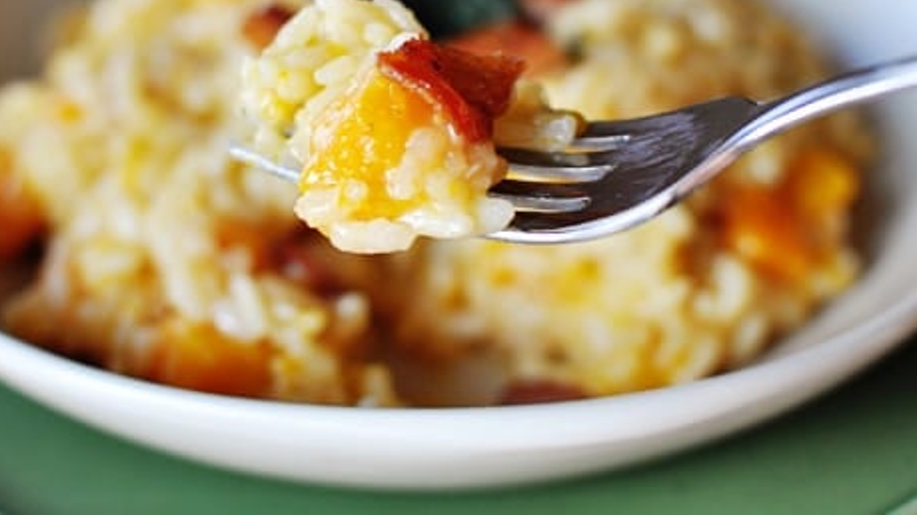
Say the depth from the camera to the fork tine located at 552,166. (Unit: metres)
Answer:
0.296 m.
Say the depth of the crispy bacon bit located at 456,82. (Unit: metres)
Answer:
0.287 m.
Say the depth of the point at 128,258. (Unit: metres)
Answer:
0.352 m.
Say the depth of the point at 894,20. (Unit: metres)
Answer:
0.422 m.
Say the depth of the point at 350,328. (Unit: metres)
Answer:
0.345 m.
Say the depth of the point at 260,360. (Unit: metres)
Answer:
0.335 m.
